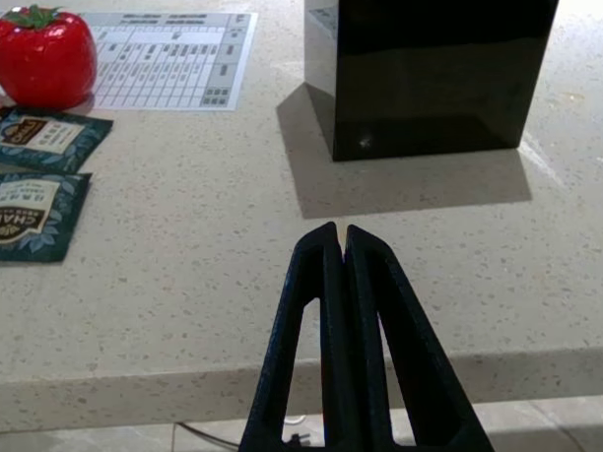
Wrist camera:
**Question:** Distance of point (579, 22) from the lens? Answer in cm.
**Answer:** 65.6 centimeters

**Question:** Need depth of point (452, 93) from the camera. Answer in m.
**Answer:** 0.422 meters

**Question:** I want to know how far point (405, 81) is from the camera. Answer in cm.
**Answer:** 41.2 centimeters

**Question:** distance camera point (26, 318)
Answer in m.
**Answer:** 0.316 meters

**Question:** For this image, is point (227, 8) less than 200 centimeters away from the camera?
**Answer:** yes

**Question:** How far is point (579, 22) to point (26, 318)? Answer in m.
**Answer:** 0.595 meters

